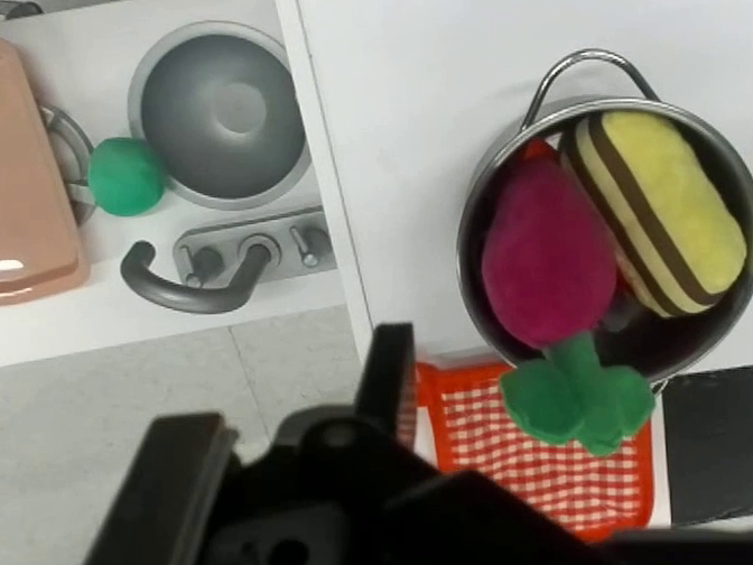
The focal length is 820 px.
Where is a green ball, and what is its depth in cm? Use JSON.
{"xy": [124, 176], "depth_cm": 68.4}
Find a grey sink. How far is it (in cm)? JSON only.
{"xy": [222, 108], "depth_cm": 75.7}
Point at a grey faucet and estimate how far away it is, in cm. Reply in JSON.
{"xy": [196, 295], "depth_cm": 60.5}
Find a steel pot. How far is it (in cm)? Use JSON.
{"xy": [662, 343], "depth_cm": 33.8}
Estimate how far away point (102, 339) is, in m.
0.768
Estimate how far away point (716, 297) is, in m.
0.305
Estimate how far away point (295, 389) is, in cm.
128.0
